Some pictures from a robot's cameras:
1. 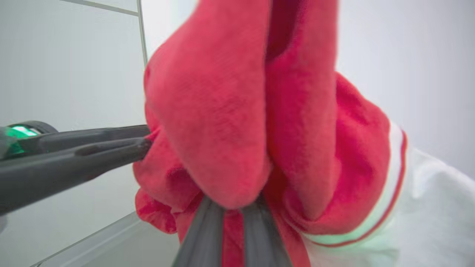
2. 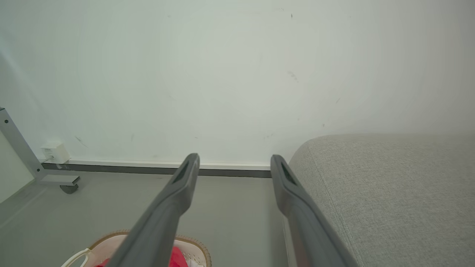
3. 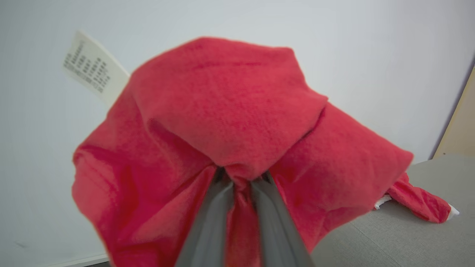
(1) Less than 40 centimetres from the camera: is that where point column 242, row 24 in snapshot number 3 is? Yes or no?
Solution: no
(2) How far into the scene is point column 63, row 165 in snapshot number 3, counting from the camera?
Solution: 48.2 centimetres
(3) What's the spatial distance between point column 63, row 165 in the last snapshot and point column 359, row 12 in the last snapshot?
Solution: 108.7 centimetres
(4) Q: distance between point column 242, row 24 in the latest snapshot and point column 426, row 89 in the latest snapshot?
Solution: 115.4 centimetres
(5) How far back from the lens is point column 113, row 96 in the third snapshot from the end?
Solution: 68.3 centimetres
